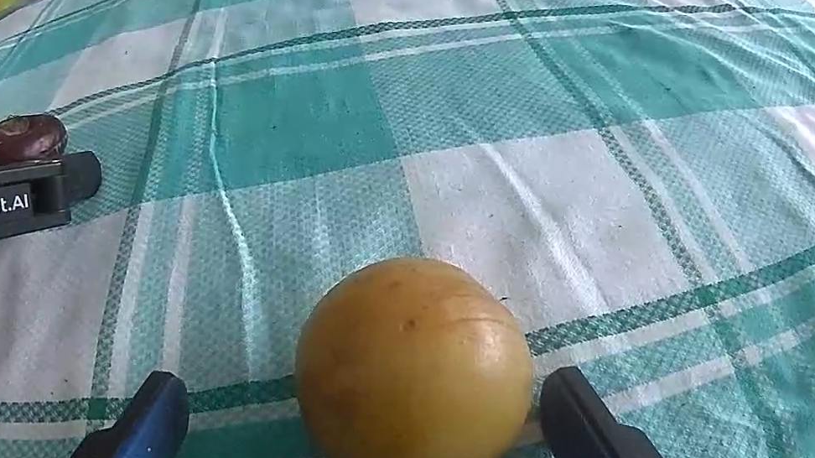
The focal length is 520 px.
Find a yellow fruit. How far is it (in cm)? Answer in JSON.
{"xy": [414, 375], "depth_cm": 8.4}
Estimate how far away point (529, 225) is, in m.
0.15
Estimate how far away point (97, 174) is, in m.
0.19
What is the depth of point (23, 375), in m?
0.14
